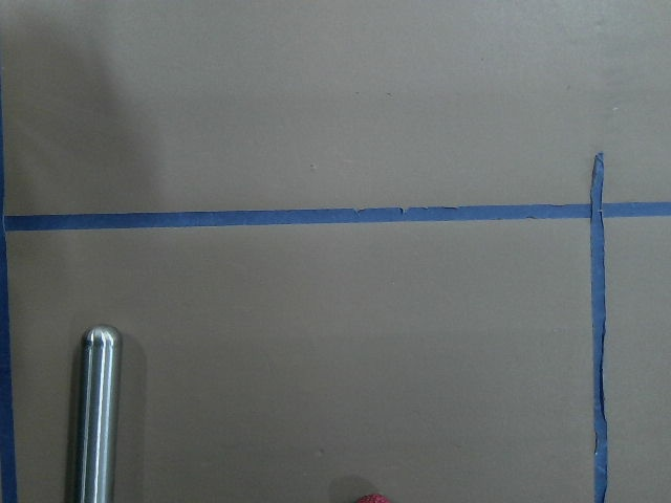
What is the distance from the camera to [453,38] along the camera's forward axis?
33.0cm

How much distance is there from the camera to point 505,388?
334 mm

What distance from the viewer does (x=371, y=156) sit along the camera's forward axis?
32.9cm

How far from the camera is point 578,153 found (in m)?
0.336

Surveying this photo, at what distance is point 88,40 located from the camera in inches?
12.52

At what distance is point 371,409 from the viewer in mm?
330

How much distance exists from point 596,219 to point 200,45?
11.51 inches

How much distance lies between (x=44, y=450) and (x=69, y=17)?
0.284 m

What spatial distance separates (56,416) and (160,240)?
0.134 meters

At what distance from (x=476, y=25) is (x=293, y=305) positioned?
0.745 ft

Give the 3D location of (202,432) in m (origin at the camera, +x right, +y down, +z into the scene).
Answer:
(-0.088, 0.118, 0.324)

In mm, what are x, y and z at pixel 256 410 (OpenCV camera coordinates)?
(-53, 104, 326)

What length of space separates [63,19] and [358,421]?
33.0 cm

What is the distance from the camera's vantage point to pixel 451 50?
33.0cm

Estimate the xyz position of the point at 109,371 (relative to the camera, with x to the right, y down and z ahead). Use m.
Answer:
(-0.141, 0.073, 0.304)

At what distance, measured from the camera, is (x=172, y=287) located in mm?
322

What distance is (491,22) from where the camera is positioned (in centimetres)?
33.2

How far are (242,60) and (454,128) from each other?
14.9cm
